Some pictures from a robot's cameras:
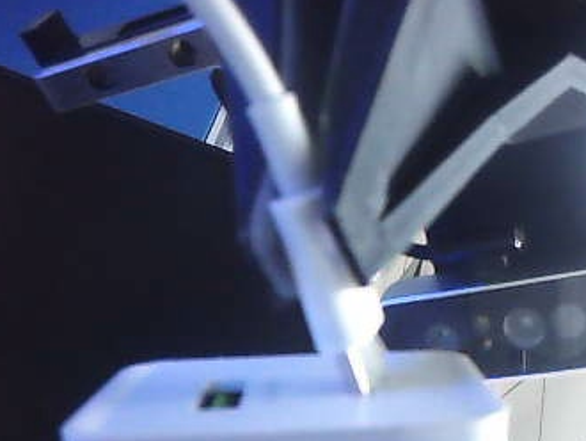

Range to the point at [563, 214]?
Roughly 17.6 centimetres

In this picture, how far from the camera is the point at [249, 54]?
Roughly 8.7 centimetres

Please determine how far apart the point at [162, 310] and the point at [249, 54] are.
Roughly 34.1 centimetres

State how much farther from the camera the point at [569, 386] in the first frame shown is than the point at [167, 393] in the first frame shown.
Roughly 314.1 centimetres

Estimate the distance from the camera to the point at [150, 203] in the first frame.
Roughly 45.0 centimetres

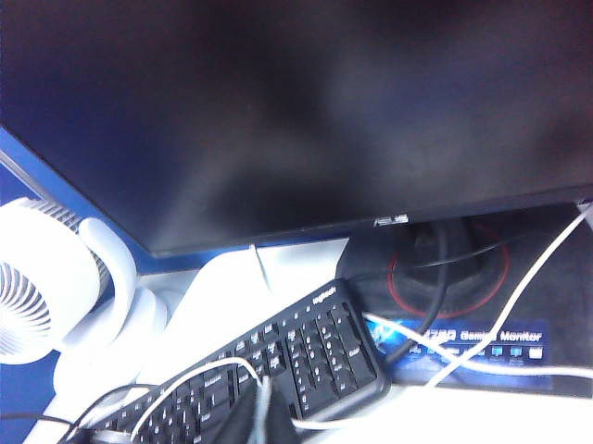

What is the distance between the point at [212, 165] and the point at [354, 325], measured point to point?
Roughly 20.5 centimetres

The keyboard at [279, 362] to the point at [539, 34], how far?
Roughly 35.0 centimetres

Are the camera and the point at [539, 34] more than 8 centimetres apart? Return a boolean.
True

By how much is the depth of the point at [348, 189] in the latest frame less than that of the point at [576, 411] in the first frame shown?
276.7 centimetres

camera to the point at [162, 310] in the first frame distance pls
Roughly 41.6 centimetres

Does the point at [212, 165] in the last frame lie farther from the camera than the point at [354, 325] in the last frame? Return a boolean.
False

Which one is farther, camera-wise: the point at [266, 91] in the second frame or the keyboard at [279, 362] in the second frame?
The keyboard at [279, 362] in the second frame

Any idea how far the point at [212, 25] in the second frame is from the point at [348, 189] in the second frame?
Roughly 14.6 centimetres

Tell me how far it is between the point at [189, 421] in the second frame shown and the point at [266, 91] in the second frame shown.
Roughly 34.7 centimetres

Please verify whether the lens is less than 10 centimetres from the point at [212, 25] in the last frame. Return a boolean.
False

